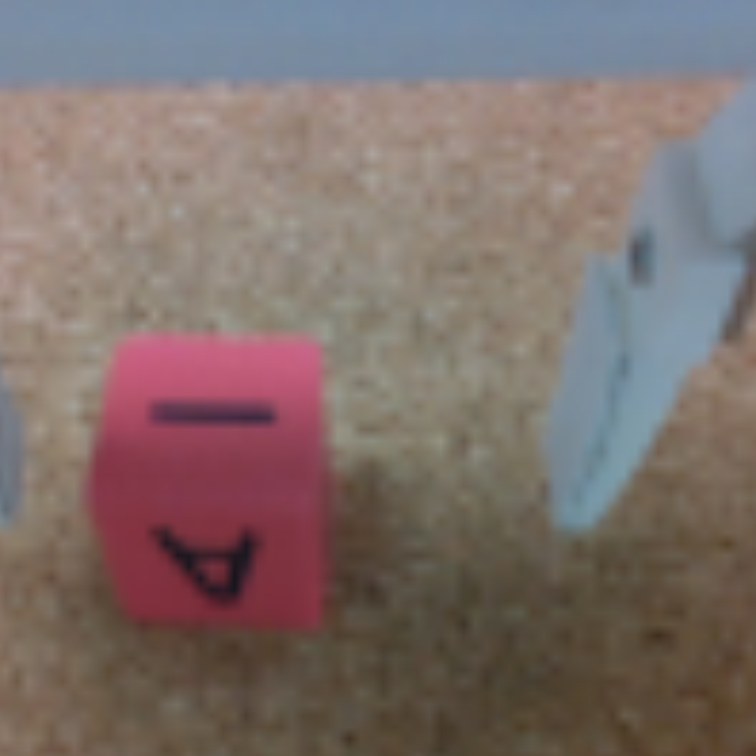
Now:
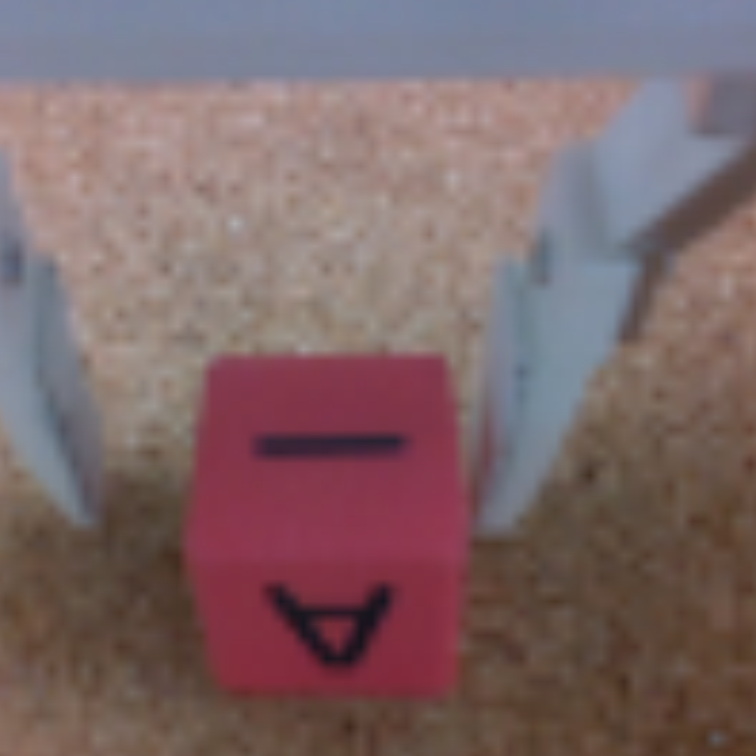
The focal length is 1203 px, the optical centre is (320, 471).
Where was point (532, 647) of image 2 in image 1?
[396, 596]
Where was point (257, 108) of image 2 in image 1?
[211, 108]
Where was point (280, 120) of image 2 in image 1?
[230, 120]
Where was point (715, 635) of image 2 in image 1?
[548, 589]
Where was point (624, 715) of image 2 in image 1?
[462, 652]
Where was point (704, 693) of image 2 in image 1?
[531, 636]
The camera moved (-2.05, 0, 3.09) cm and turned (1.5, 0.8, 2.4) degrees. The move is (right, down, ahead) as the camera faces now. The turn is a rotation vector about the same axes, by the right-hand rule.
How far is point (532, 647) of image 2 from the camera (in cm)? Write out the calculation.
In image 1: (396, 596)
Lens distortion: small
Corrected for the turn = (396, 596) rotated by (-1.5, -0.8, -2.4) degrees = (385, 625)
Parallax in x = 385 - 532 = -147 px
Pixels from centre = 385 - 320 = 65 px
Depth = (focal length × move right - pixels from centre × move ahead) / parallax = (1203 × (-2.05) - 65 × 3.09) / (-147) = (-2466.15 - 200.85) / (-147) = -2667 / (-147) = 18.1 cm
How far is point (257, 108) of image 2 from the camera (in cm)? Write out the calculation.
In image 1: (211, 108)
Lens distortion: small
Corrected for the turn = (211, 108) rotated by (-1.5, -0.8, -2.4) degrees = (181, 147)
Parallax in x = 181 - 257 = -76 px
Pixels from centre = 181 - 320 = -139 px
Depth = (focal length × move right - pixels from centre × move ahead) / parallax = (1203 × (-2.05) - (-139) × 3.09) / (-76) = (-2466.15 - (-429.51)) / (-76) = -2036.64 / (-76) = 26.8 cm
